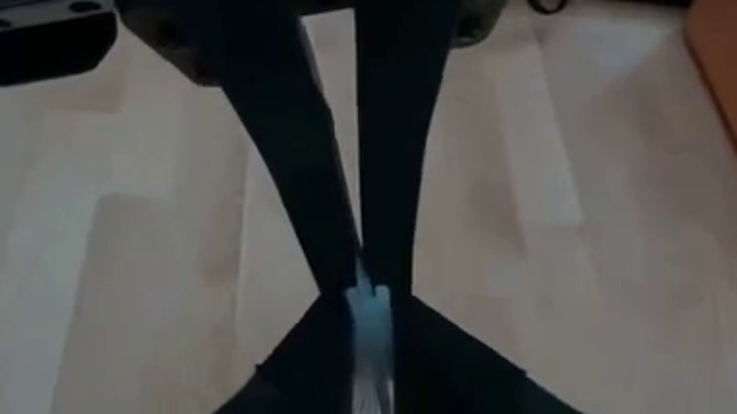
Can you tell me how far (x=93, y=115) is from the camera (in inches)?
15.38

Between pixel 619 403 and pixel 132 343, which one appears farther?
pixel 619 403

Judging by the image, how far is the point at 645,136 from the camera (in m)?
0.467

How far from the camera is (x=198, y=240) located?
1.169 feet

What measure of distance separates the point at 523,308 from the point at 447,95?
0.540ft

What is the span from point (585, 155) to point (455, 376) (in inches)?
15.72

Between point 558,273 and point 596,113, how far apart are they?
0.475 feet

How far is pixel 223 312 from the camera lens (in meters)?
0.336

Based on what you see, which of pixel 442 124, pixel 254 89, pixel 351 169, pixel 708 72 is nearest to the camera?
pixel 254 89

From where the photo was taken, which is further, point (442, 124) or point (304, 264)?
point (442, 124)

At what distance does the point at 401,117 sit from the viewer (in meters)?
0.110

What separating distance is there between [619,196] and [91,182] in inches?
13.33

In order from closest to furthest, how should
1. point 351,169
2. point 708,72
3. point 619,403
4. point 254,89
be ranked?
1. point 254,89
2. point 619,403
3. point 351,169
4. point 708,72

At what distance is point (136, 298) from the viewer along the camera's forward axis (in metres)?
0.330

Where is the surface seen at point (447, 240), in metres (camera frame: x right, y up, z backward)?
(0.047, -0.021, -0.388)

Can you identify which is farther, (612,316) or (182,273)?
(612,316)

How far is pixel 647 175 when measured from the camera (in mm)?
446

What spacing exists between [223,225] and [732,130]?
0.369m

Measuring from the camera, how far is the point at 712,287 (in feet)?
1.327

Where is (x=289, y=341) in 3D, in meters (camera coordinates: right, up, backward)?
(-0.011, -0.018, -0.083)

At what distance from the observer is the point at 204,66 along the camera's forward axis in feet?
0.354

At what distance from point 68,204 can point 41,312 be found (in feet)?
0.224

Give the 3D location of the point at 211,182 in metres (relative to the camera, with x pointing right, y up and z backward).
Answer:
(-0.097, 0.015, -0.380)
